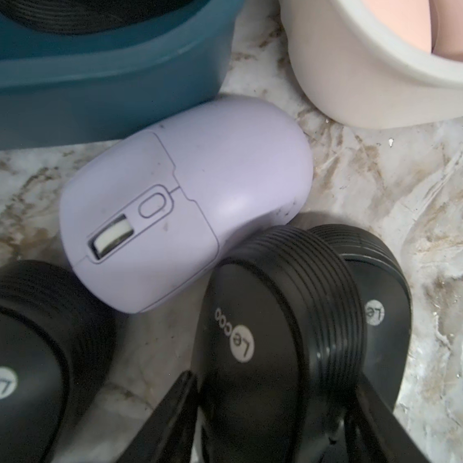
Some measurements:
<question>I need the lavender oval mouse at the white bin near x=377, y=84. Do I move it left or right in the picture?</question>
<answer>Right.</answer>
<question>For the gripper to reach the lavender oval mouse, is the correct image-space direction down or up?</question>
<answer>Up.</answer>
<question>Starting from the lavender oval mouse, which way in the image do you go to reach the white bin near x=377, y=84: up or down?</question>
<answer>Up.</answer>
